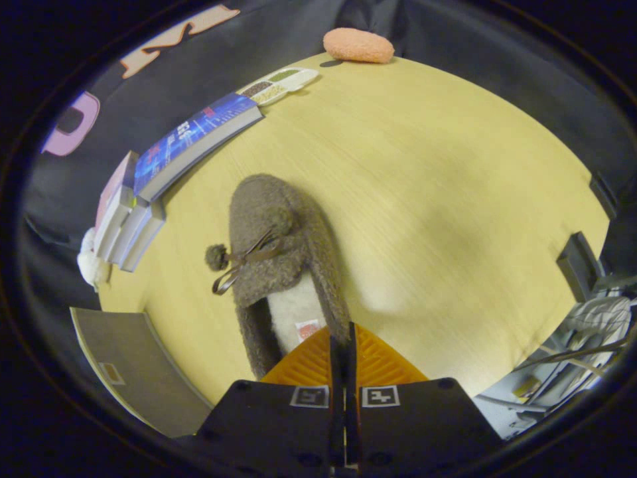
whats closer to the camera the blue book at [196, 135] or pixel [284, 255]
A: the blue book at [196, 135] B: pixel [284, 255]
Answer: B
How far away from the viewer does the wooden table at [447, 199] sit?
A: 27.1 centimeters B: 17.9 centimeters C: 40.9 centimeters
Answer: B
Can you tell how far the grey-brown fuzzy slipper at [278, 252] is from the camera?
A: 10.4 centimeters B: 15.9 centimeters C: 24.3 centimeters D: 6.9 centimeters
Answer: B
What's the distance from my viewpoint to pixel [473, 340]?
A: 7.6 centimeters B: 4.4 centimeters C: 13.2 centimeters D: 22.8 centimeters
Answer: C
does pixel [263, 285] sit closer to the lens than pixel [386, 369] does
A: No B: Yes
Answer: A
Between the wooden table at [447, 199] and the blue book at [196, 135], how far is it?
A: 38.9 centimeters B: 18.3 centimeters
Answer: A
Need depth of pixel [352, 338] from the camera.
A: 7.3 centimeters B: 12.0 centimeters
Answer: B
